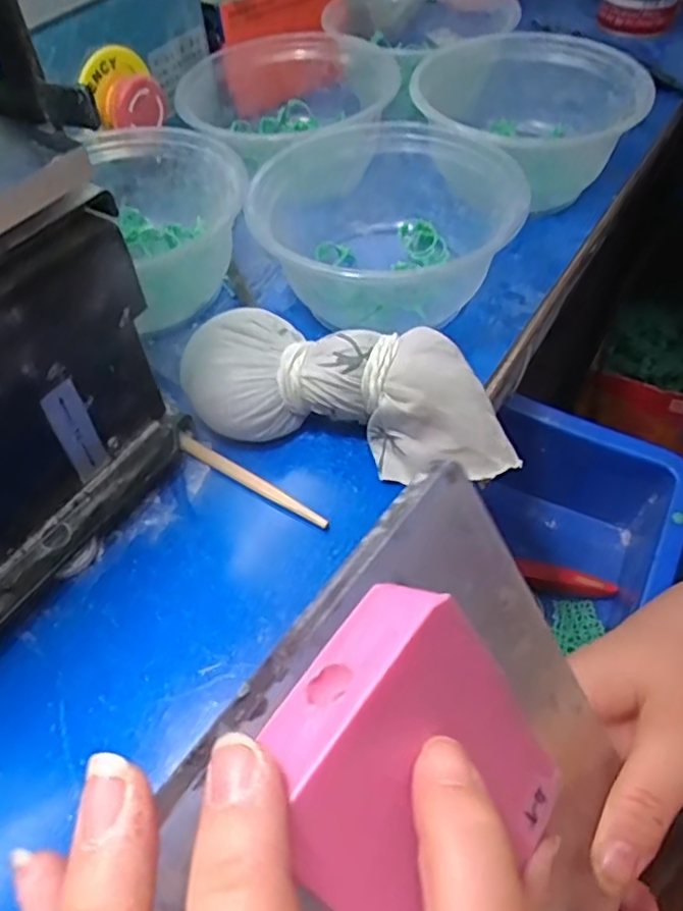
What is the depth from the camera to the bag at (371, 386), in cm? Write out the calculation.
Edges: (180, 382), (494, 415)
Physical size across the line of sight: about 14.0 cm
Size in the image = sqrt((494 - 180)^2 + (415 - 382)^2) = 316 px
Focal length: about 670 px
Distance from the camera = focal length * physical size / size in the image = 670 * 14.0 / 316 = 29.7 cm
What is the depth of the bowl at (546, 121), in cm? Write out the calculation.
Edges: (427, 55), (581, 194)
Physical size across the line of sight: about 12.8 cm
Size in the image = sqrt((581 - 427)^2 + (194 - 55)^2) = 207 px
Distance from the camera = focal length * physical size / size in the image = 670 * 12.8 / 207 = 41.4 cm
